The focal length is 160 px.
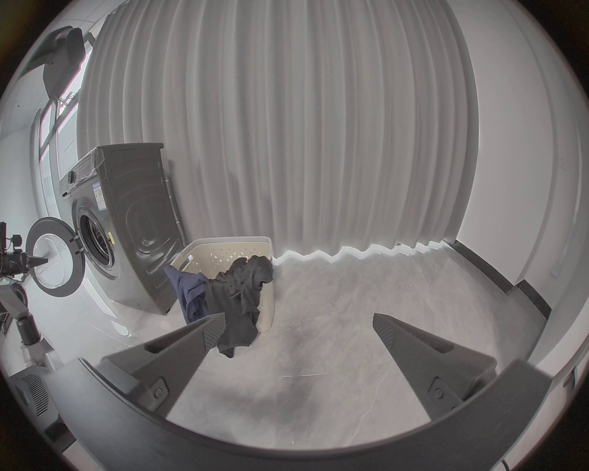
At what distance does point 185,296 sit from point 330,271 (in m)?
0.81

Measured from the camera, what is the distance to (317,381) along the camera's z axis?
0.44 meters

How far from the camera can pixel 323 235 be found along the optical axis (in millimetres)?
1081

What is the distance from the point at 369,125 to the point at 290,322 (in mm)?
1153

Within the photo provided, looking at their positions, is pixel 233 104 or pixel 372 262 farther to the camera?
pixel 372 262

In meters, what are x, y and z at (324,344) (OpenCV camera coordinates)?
(0.123, 0.449, 0.572)

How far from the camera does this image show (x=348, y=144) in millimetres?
795

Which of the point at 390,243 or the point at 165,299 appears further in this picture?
the point at 390,243

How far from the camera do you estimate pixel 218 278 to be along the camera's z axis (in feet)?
1.53

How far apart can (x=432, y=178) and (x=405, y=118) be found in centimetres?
44.6

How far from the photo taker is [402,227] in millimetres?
1067

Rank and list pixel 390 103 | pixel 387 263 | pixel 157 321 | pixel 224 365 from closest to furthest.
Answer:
pixel 224 365 → pixel 157 321 → pixel 390 103 → pixel 387 263

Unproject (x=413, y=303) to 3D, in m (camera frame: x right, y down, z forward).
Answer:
(0.644, 0.368, 0.704)

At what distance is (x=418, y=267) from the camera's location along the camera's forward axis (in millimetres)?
961

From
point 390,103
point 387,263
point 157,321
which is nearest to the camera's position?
point 157,321

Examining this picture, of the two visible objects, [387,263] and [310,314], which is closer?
[310,314]

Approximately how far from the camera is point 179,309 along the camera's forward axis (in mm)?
713

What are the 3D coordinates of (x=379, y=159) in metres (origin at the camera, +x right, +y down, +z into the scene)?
(0.503, -0.450, 0.836)

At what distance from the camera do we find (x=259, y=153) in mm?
856

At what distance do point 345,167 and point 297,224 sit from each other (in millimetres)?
462

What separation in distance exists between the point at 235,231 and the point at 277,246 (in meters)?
0.32

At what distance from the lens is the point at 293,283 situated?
0.92 meters

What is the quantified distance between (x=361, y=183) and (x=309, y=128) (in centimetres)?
45.7
